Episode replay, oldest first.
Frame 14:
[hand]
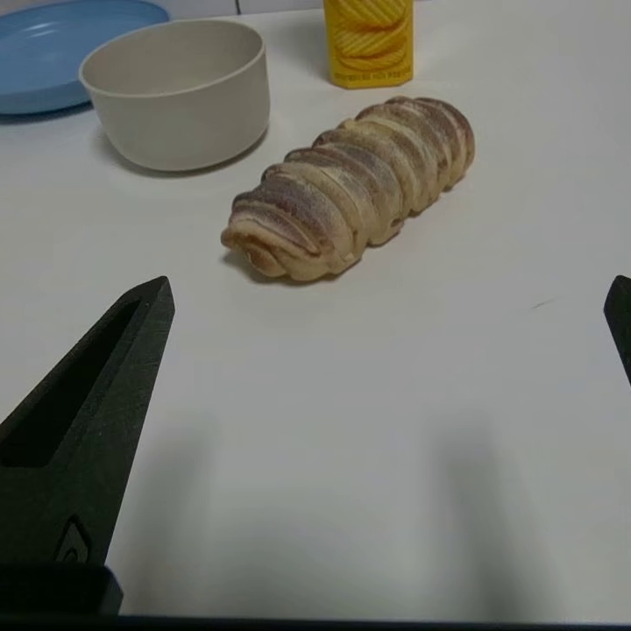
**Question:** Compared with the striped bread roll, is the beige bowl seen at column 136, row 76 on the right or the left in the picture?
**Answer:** left

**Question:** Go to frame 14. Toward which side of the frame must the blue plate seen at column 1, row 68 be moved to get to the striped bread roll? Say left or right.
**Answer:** right

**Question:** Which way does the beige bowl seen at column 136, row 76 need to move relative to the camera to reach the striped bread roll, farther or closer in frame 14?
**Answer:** closer

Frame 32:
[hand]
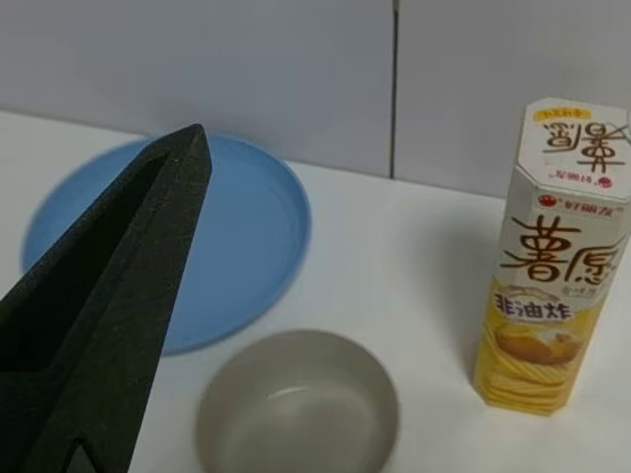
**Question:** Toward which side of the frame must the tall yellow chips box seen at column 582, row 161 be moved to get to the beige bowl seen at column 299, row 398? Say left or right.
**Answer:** left

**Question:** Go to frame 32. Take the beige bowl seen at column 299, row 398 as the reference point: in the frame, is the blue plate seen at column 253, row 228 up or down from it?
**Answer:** up

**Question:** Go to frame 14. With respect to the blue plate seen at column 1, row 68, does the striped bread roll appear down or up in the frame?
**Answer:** down

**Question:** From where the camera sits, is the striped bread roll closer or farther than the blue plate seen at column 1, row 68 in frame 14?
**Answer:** closer

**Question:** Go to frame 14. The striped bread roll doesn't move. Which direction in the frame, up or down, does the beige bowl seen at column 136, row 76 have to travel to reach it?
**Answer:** down

